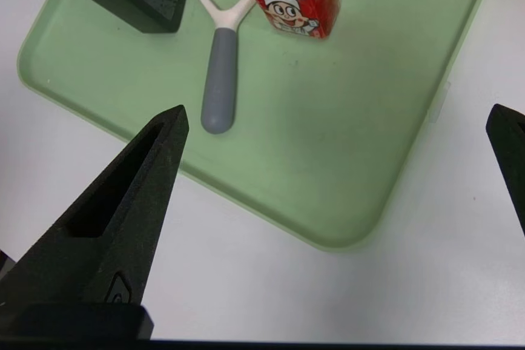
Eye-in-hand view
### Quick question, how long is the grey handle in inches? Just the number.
3.4

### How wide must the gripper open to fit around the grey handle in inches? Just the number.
0.9

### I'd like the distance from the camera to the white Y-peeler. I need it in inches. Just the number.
11.7

